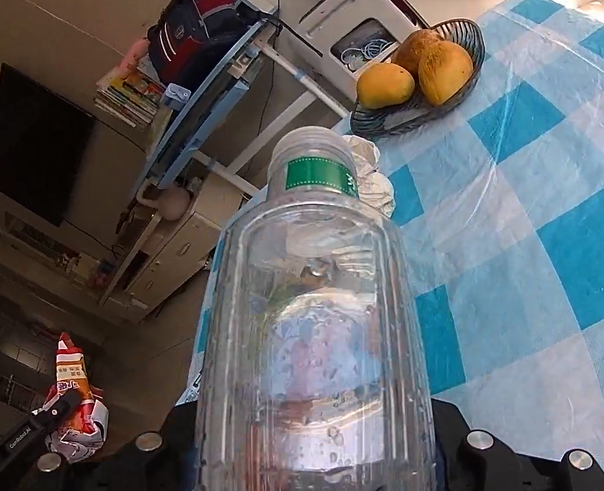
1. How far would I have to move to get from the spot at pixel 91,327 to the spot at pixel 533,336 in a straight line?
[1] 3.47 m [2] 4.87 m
[2]
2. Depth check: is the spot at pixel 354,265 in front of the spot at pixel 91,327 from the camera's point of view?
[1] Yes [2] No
[1]
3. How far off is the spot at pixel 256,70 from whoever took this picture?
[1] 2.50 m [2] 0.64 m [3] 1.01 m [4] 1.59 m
[3]
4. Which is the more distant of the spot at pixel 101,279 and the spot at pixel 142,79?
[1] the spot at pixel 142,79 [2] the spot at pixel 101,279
[2]
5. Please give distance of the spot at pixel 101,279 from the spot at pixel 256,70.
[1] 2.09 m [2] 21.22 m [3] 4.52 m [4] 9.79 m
[1]
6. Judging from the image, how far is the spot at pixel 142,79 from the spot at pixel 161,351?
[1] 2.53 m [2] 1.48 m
[2]
